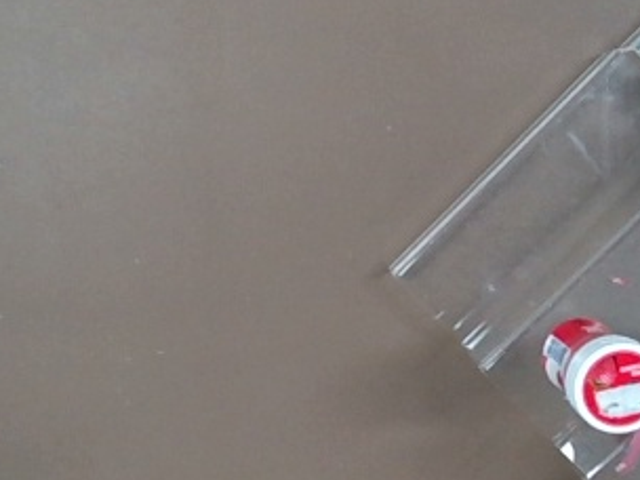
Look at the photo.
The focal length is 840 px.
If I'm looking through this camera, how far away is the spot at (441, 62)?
Approximately 0.594 meters
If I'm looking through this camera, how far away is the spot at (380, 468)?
Approximately 0.629 meters
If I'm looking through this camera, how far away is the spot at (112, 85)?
Approximately 0.607 meters
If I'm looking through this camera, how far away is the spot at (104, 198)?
Approximately 0.617 meters
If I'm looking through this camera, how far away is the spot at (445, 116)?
Approximately 0.598 meters
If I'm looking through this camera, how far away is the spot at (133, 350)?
Approximately 0.628 meters
